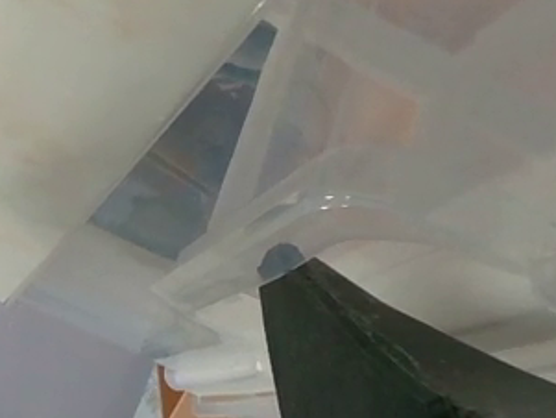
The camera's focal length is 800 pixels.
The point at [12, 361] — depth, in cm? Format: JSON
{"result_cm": 82.1}
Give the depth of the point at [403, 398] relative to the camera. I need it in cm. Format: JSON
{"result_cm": 8.5}
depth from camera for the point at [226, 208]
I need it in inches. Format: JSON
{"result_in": 6.8}
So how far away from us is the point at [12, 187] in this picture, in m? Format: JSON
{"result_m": 0.151}
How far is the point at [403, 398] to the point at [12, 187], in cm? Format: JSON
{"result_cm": 9.5}
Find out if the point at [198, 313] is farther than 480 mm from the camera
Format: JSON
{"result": false}
